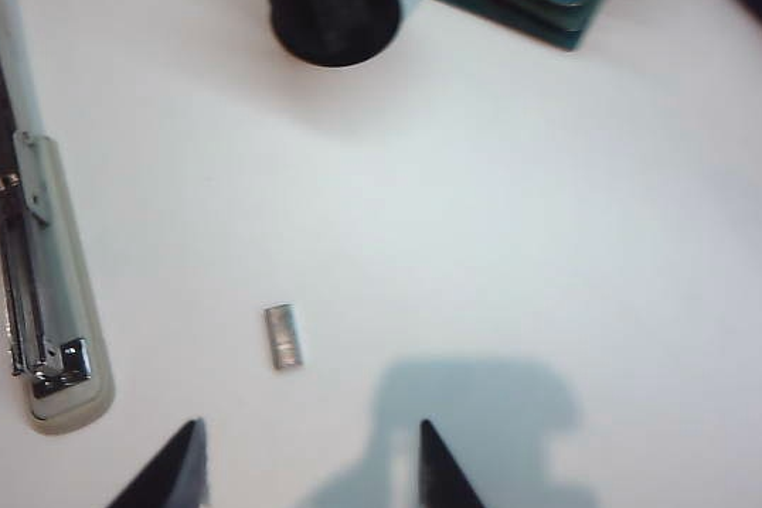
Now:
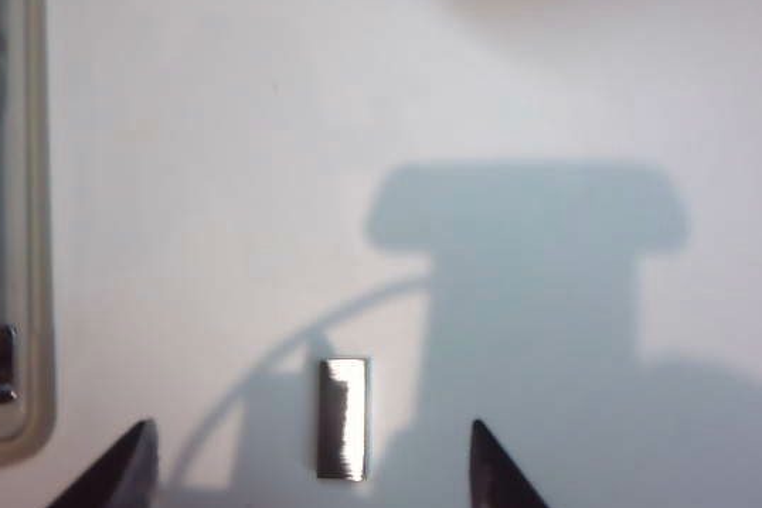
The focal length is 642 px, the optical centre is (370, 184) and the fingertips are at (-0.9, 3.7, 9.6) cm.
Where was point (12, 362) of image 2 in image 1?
[85, 357]
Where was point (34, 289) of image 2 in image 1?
[90, 315]
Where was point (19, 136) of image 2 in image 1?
[64, 234]
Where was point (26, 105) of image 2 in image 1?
[63, 216]
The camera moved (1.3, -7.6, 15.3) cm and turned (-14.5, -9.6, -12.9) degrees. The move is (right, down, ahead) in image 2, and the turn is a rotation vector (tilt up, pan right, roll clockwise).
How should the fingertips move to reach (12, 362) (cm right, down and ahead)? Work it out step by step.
In image 1: (85, 357)
Lens distortion: small
Corrected for the turn = (85, 357) rotated by (14.5, 9.6, 12.9) degrees = (199, 136)
Shift in y = 136 - 362 = -226 px
Pixels from centre = 136 - 184 = -48 px
Depth = (focal length * move down - pixels from centre * move ahead) / shift = (642 * (-7.6) - (-48) * 15.3) / (-226) = (-4879.2 - (-734.4)) / (-226) = -4144.8 / (-226) = 18.3 cm
Right of the camera = (x - centre x) * depth / focal length = (12 - 370) * 18.3 / 642 = -10.2 cm
Down from the camera = (y - centre y) * depth / focal length = (362 - 184) * 18.3 / 642 = 5.1 cm
From the fingertips = (right, down, depth) - fingertips = (-10.2, 5.1, 18.3) - (-0.9, 3.7, 9.6) = (-9.3, 1.4, 8.7) cm
Between the fingers? no
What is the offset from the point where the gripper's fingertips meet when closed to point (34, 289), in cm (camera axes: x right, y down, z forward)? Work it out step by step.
In image 1: (90, 315)
Lens distortion: small
Corrected for the turn = (90, 315) rotated by (14.5, 9.6, 12.9) degrees = (209, 99)
Shift in y = 99 - 289 = -190 px
Pixels from centre = 99 - 184 = -85 px
Depth = (focal length * move down - pixels from centre * move ahead) / shift = (642 * (-7.6) - (-85) * 15.3) / (-190) = (-4879.2 - (-1300.5)) / (-190) = -3578.7 / (-190) = 18.8 cm
Right of the camera = (x - centre x) * depth / focal length = (34 - 370) * 18.8 / 642 = -9.8 cm
Down from the camera = (y - centre y) * depth / focal length = (289 - 184) * 18.8 / 642 = 3.1 cm
From the fingertips = (right, down, depth) - fingertips = (-9.8, 3.1, 18.8) - (-0.9, 3.7, 9.6) = (-8.9, -0.6, 9.2) cm
Between the fingers? no
